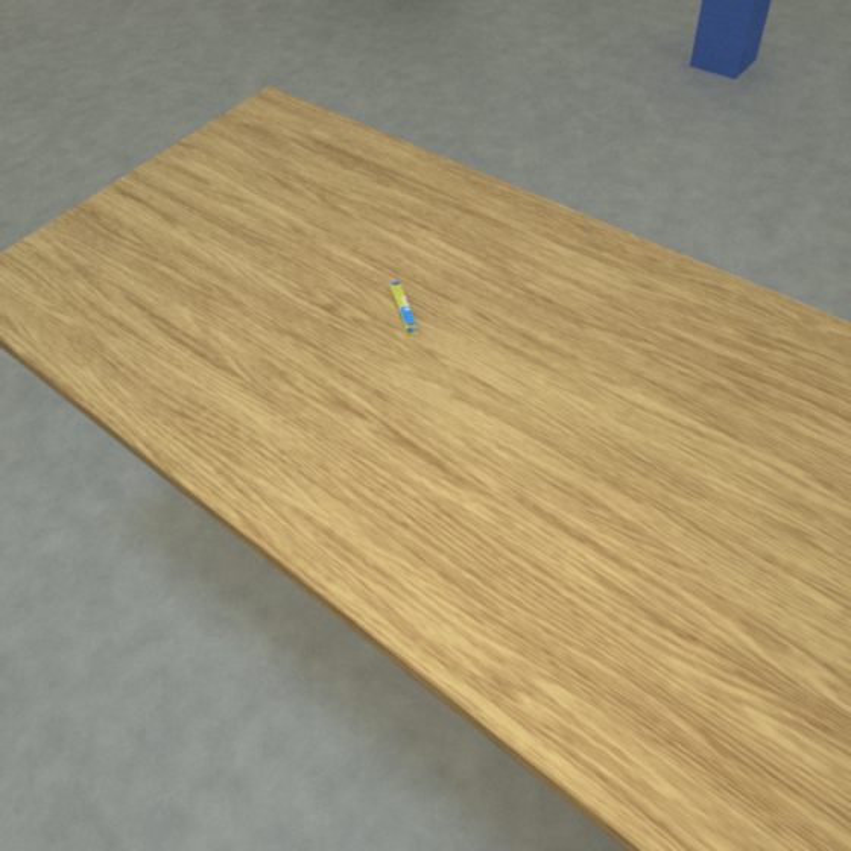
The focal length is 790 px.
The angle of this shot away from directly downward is 38 deg.
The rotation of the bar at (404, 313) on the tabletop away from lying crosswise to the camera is 74 deg.
